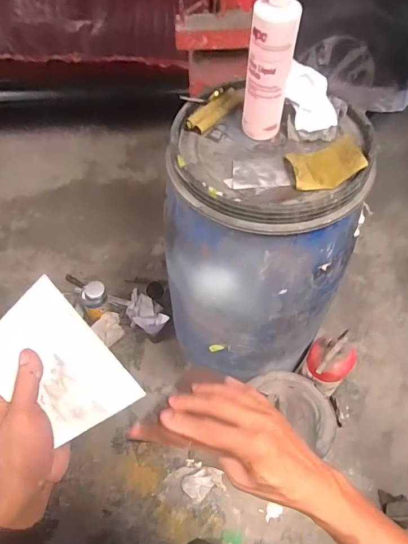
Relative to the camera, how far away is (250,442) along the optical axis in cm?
32.4

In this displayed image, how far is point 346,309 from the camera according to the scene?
1.775 m

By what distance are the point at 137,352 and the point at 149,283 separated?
0.292m

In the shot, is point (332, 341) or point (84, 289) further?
point (84, 289)

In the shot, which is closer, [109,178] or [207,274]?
[207,274]

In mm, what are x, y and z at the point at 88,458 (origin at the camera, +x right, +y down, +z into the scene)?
(-439, 702, 1405)

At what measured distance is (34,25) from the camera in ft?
6.051

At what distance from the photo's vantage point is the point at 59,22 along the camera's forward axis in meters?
1.872

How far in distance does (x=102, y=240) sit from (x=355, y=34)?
1.456 m

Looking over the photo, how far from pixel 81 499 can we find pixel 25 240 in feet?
4.340

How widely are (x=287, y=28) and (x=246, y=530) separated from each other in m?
1.382

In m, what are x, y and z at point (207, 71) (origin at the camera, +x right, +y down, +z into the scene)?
(0.009, -0.470, 1.112)

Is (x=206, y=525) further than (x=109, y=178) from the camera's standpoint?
No

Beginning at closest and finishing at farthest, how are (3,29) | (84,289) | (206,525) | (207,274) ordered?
1. (207,274)
2. (206,525)
3. (84,289)
4. (3,29)

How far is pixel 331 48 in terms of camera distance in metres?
1.989

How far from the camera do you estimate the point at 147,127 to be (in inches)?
103.83

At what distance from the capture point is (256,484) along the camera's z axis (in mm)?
319

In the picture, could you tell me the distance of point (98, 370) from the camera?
0.380 m

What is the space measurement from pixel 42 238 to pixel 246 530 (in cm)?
167.9

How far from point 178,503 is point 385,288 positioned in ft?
4.055

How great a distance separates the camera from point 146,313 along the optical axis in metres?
1.624

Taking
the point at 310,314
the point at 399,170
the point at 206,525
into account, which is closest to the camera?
the point at 310,314

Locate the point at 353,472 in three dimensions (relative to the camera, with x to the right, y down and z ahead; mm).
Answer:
(537, 719, 1326)
